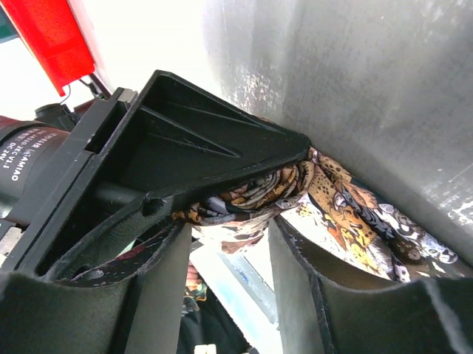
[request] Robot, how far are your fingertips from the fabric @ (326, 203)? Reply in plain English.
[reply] 51mm in a straight line.
